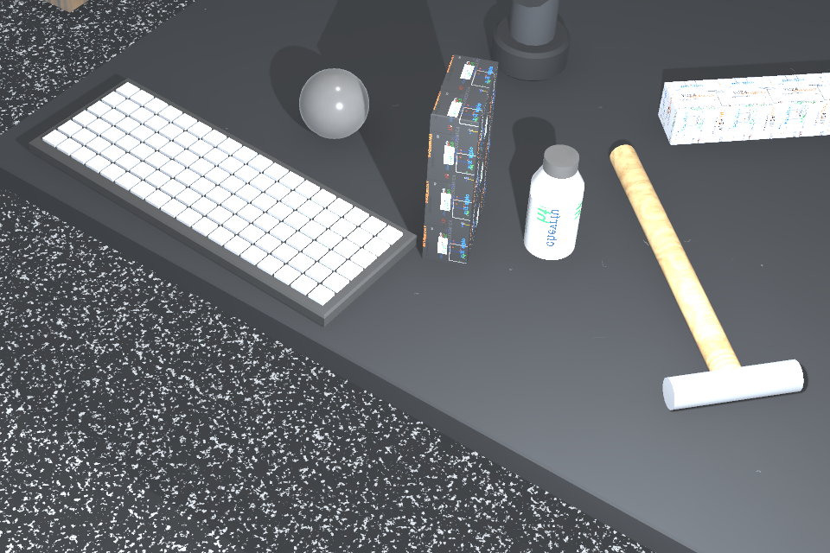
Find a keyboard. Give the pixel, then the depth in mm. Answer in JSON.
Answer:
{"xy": [226, 199], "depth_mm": 1300}

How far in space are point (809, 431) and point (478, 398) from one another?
0.872ft

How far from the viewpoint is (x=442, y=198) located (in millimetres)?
1220

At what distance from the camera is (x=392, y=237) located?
1268mm

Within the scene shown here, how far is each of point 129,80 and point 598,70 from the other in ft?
1.56

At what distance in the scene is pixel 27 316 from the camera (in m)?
2.25

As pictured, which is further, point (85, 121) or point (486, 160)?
point (85, 121)

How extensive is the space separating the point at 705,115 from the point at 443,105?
331mm

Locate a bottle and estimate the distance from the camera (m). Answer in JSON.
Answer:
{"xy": [554, 205], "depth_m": 1.234}

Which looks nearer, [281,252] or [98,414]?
[281,252]

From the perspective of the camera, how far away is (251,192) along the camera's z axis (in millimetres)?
1303

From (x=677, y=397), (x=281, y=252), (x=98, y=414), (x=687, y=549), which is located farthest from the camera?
(x=98, y=414)

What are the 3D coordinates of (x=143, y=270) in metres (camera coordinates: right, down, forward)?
(-0.439, -0.009, 2.326)

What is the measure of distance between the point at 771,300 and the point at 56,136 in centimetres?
67.0

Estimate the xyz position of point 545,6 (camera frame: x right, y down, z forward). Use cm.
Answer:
(12.8, -26.5, 141.6)

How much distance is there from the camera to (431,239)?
1.26m

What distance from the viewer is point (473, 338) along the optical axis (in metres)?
1.21

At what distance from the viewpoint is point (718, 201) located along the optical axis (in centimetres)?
134.4

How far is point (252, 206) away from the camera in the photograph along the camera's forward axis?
1.29m
